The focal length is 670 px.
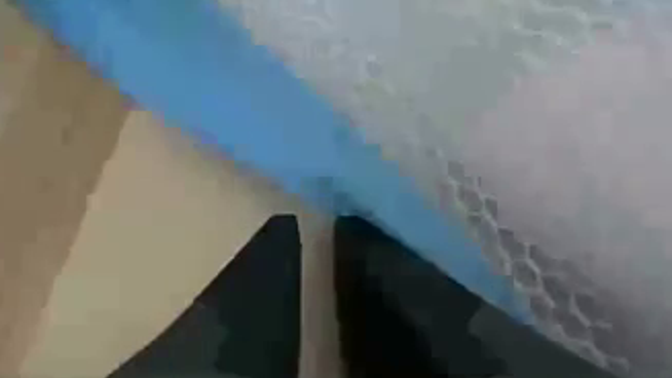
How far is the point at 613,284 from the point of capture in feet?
0.38

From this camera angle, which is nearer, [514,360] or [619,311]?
[514,360]

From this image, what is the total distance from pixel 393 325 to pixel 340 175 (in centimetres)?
5.1

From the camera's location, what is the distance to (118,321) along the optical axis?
11.2cm

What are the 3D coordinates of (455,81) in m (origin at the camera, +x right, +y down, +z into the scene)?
(0.022, -0.020, 0.127)

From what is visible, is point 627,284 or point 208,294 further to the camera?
point 627,284

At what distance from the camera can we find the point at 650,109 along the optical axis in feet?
0.41

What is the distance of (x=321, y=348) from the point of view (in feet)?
0.33

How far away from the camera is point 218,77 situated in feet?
0.43

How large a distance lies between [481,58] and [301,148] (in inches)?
1.51

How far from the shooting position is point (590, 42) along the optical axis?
12.9cm

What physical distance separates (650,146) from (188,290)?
85mm

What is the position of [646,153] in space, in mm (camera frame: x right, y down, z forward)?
(54, -7, 124)

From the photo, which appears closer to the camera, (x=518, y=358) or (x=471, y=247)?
(x=518, y=358)

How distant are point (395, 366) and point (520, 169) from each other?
5.6 cm

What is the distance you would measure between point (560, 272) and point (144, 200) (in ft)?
0.24

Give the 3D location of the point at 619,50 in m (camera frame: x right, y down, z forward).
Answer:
(0.052, -0.026, 0.129)

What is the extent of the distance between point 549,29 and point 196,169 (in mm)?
73

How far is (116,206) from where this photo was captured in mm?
122

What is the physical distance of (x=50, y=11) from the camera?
0.462 feet

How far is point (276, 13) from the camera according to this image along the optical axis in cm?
13.4
